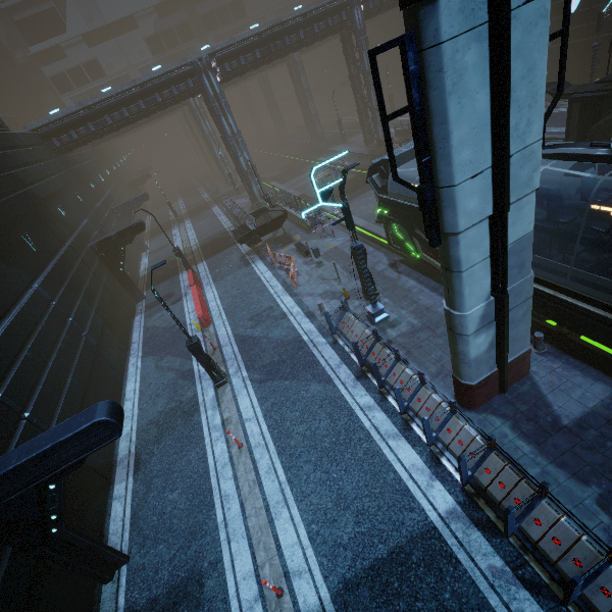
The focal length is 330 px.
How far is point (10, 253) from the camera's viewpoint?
43.6 ft

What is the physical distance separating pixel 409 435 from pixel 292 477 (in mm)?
3622

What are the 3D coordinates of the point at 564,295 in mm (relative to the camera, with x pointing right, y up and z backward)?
(6957, 291, -8823)

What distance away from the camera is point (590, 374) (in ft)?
29.2

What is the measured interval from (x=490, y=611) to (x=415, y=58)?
31.6 ft

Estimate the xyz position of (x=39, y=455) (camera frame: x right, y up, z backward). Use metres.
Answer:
(-5.44, -3.05, -6.64)

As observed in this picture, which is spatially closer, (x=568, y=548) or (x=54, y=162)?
(x=568, y=548)

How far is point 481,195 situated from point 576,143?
4.70 m

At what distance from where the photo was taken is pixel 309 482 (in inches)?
365

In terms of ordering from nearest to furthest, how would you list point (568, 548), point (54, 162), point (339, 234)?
point (568, 548)
point (339, 234)
point (54, 162)

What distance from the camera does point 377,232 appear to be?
20137 mm

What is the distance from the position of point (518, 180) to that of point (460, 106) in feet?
6.68

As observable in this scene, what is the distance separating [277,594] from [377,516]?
9.38ft

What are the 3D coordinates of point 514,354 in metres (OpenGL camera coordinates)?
(5.51, -1.28, -8.66)

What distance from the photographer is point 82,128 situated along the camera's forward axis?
77.7 ft

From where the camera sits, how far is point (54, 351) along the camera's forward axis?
12.4m

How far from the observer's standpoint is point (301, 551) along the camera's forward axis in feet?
26.4

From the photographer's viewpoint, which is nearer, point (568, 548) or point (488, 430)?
point (568, 548)

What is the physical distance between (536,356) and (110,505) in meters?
14.5

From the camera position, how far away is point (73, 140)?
945 inches

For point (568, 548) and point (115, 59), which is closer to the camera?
point (568, 548)

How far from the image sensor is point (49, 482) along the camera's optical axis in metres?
7.18

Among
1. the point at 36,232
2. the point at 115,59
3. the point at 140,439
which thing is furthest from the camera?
the point at 115,59
